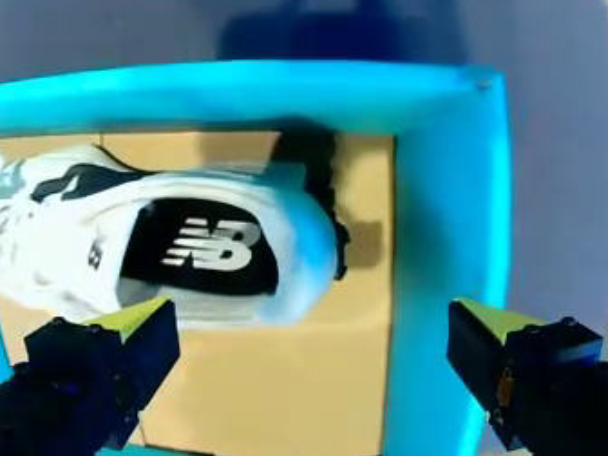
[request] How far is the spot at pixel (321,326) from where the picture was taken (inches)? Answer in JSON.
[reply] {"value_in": 10.9}
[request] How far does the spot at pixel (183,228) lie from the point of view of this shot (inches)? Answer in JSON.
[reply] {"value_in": 8.5}
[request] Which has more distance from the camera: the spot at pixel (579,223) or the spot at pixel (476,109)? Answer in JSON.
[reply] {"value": "spot at pixel (579,223)"}
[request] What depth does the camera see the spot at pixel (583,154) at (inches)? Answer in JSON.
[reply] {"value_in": 10.3}
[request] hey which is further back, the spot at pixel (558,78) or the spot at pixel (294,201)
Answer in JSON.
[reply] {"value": "spot at pixel (558,78)"}
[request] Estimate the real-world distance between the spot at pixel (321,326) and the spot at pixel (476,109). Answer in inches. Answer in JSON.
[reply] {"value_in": 7.7}
